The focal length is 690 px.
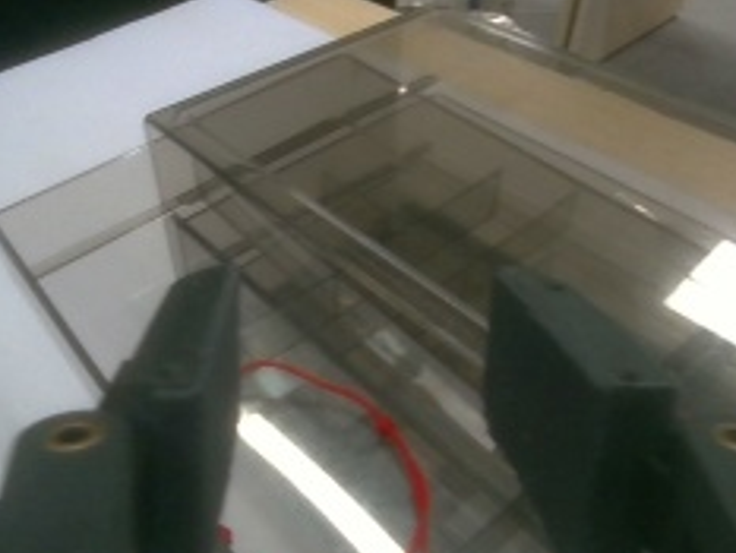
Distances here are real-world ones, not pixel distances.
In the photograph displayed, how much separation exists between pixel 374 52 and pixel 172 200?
9.3 cm

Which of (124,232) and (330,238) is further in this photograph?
(124,232)

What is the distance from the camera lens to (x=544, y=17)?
1959 millimetres

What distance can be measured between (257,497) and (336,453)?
0.03 m

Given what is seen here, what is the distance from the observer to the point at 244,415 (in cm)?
25.8

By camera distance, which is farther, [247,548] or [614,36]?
[614,36]

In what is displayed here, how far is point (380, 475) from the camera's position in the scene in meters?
0.24

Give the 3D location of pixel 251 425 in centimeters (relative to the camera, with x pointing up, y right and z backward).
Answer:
(-5.6, -4.4, -25.5)

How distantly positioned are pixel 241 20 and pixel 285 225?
1.230 feet

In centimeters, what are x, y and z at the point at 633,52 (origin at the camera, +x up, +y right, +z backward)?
(57.2, 67.0, -181.0)

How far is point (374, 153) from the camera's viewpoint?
25.1cm

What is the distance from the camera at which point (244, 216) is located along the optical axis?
0.20 m

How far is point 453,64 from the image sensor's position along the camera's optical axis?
0.26 metres

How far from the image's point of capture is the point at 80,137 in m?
0.39

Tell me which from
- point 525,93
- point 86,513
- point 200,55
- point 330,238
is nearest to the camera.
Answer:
point 86,513

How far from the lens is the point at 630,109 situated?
225mm

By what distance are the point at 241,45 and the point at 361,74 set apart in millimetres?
252

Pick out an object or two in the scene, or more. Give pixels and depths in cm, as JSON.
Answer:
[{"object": "drawer", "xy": [112, 273], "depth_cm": 22.4}]
